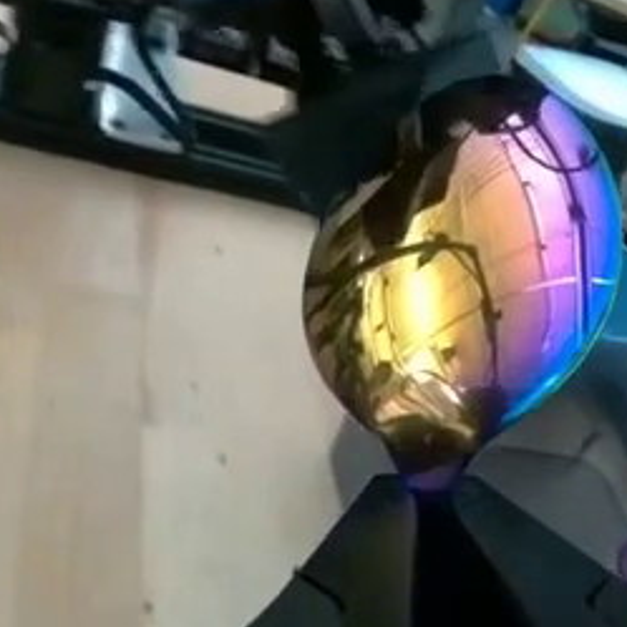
### 7cm: is the iridescent spoon wider than that? True or false?
False

